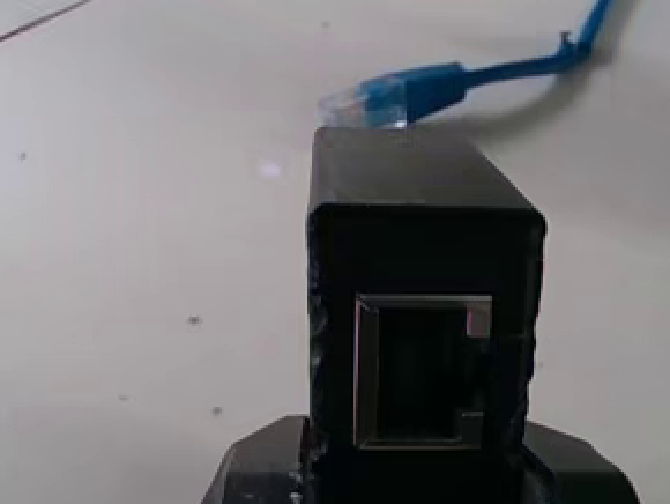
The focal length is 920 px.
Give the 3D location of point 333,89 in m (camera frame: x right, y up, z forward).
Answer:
(0.000, 0.043, 0.251)

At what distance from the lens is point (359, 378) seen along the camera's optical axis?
8.0 cm

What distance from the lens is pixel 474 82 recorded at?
0.26 meters

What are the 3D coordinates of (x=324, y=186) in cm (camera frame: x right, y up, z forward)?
(-0.1, 0.6, 8.7)

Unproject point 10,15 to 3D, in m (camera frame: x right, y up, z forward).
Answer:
(-0.099, 0.072, 0.286)

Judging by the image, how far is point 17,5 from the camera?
0.29 m

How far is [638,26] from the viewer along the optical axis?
295mm

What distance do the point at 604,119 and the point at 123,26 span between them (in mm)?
142

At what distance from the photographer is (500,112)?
0.811 ft

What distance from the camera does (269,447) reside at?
0.277 ft

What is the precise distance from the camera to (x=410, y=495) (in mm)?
81

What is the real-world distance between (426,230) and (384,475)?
0.073 ft

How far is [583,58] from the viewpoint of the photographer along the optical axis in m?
0.28

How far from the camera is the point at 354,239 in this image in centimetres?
7.9
